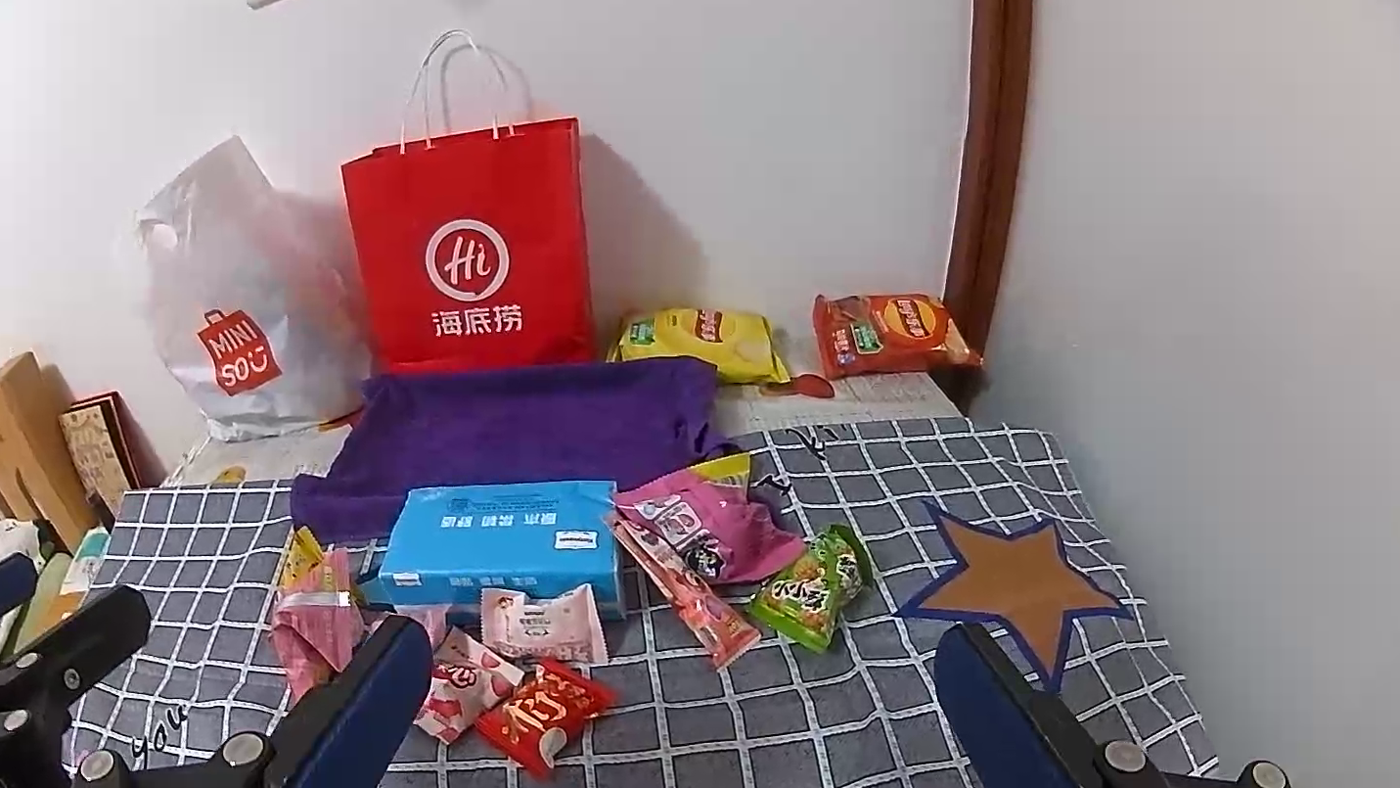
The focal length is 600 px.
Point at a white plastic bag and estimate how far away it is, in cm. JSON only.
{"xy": [249, 317], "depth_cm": 47.7}
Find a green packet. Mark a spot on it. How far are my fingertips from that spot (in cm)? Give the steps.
Where the fingertips would meet: pixel (690, 618), depth: about 12.9 cm
Green packet: pixel (804, 600), depth: about 35.8 cm
Ahead = object depth - fingertip depth = 35.8 - 12.9 = 22.9 cm
Right of the fingertips: about 7.2 cm
Down from the fingertips: about 5.4 cm
Total distance = sqrt(ahead^2 + right^2 + down^2) = sqrt(22.9^2 + 7.2^2 + 5.4^2) = 24.6 cm
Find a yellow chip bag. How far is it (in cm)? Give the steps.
Location: (733, 340)
Edge pixels: (620, 337), (776, 350)
Apparent span = sqrt((776 - 620)^2 + (350 - 337)^2) = 157 px
Real span: about 16.7 cm
Distance = focal length * real span / apparent span = 600 * 16.7 / 157 = 63.8 cm
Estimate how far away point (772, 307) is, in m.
0.719
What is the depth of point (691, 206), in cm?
63.4
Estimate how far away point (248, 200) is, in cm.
42.7
